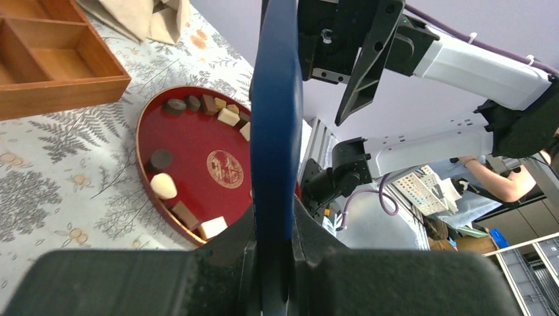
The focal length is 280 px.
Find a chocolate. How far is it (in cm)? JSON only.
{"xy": [206, 100], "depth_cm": 49.6}
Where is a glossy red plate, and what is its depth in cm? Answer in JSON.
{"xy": [208, 170], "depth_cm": 43.6}
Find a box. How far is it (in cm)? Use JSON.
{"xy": [62, 74], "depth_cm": 34.8}
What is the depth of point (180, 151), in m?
0.42
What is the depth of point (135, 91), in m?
0.42
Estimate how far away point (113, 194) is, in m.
0.32
